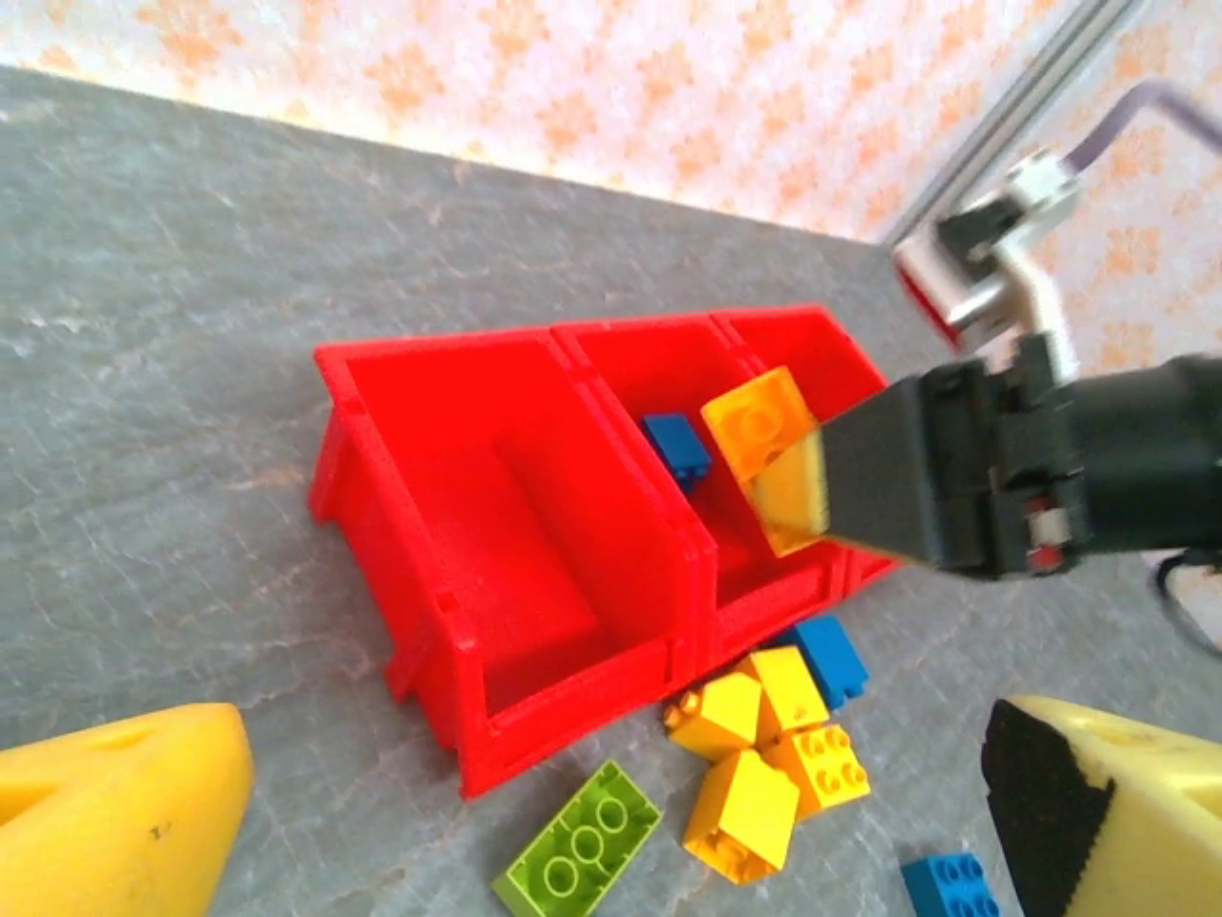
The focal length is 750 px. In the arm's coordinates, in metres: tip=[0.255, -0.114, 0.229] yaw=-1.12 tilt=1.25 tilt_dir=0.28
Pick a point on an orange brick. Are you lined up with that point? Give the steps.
Orange brick: pixel (755, 421)
Going straight down, the gripper lands: below the image
Error right in the image ≈ 0.095 m
Error up in the image ≈ 0.167 m
Image right, in the arm's axes = (cos(yaw), sin(yaw)) = (cos(-1.12), sin(-1.12)) = (0.436, -0.900)
Image up, in the arm's axes = (-sin(yaw), cos(yaw)) = (0.900, 0.436)
Move = error right × image right + error up × image up = 0.095 × (0.436, -0.900) + 0.167 × (0.900, 0.436) = (0.192, -0.013) m
New position = tip + move = (0.255, -0.114) + (0.192, -0.013) = (0.447, -0.127) m
Length of the move = √(0.192² + (-0.013)²) = 0.192 m
Lined up (within 0.02 m)? 0.192 ≥ 0.02, so no
